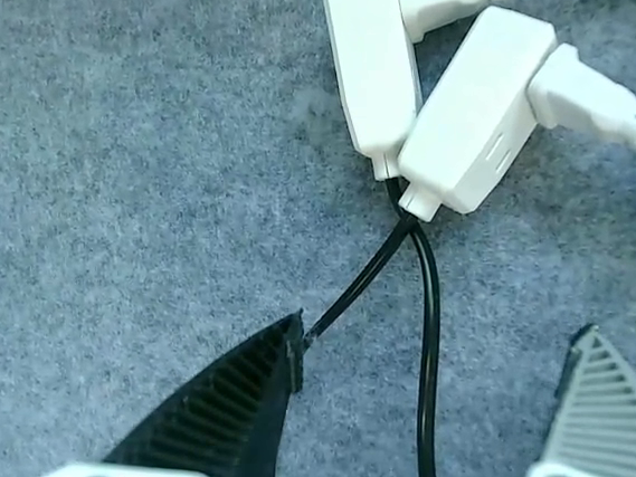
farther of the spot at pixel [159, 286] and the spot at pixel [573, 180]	the spot at pixel [159, 286]
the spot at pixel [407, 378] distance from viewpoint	169 millimetres
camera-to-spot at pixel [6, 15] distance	232 millimetres
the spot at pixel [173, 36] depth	198 millimetres
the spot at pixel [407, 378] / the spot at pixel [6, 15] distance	234 millimetres
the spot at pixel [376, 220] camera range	170 millimetres
